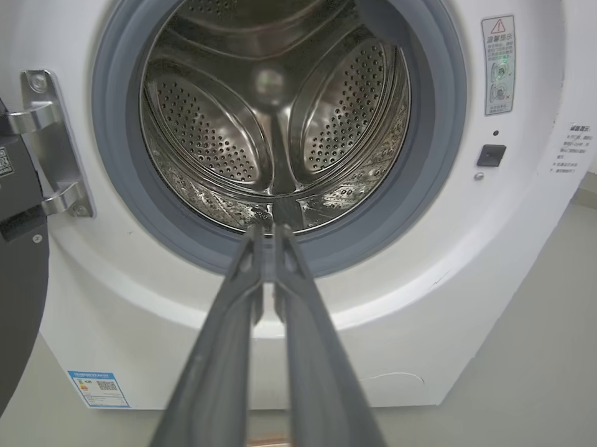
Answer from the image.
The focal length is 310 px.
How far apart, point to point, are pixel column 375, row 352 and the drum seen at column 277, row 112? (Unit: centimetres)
It's about 47.4 centimetres.
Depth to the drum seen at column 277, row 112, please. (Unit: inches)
I'd estimate 24.7 inches.
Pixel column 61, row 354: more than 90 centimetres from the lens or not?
no
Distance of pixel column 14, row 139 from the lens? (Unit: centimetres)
It's about 21.3 centimetres away.
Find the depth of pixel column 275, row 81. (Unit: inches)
Depth: 23.4 inches.
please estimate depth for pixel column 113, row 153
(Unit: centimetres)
Around 27.3 centimetres.
